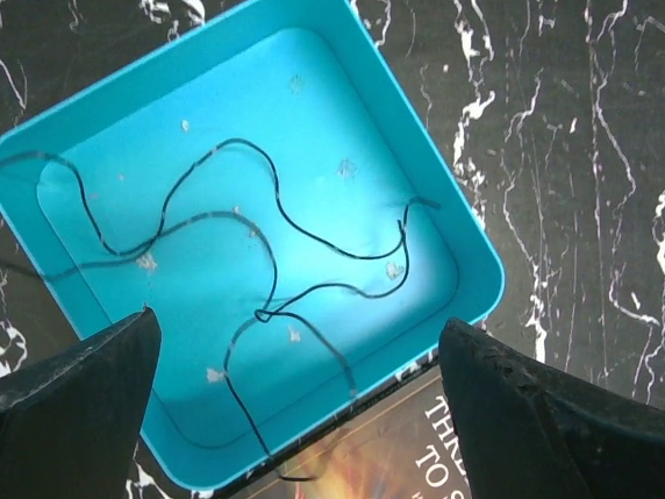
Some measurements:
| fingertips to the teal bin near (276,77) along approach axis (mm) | 177 |
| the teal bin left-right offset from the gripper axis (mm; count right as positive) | -13 |
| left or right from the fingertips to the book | right |
